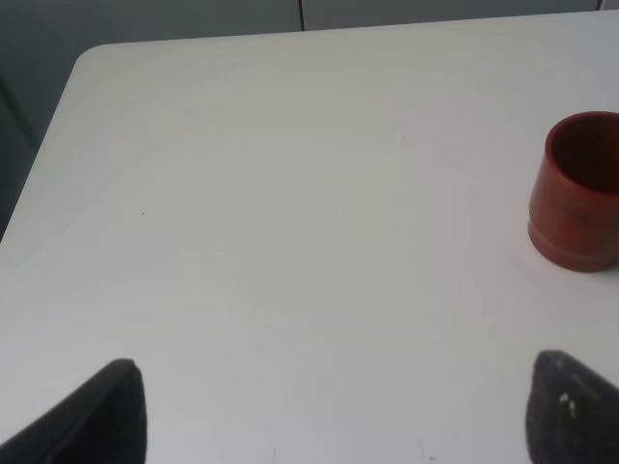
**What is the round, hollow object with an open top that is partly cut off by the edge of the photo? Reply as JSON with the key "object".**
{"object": "cup"}

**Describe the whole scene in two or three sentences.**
A mostly bare, pale tabletop fills the view, with a dark red cup-like container standing at the right edge, partly cut off. Two dark, blurry gripper fingers show at the bottom left and bottom right. Darker grey surfaces are visible beyond the table's left and far edges.

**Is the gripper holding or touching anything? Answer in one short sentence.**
No, the gripper fingers are apart with nothing between them.

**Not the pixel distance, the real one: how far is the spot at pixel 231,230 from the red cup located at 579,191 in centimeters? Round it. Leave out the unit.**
26

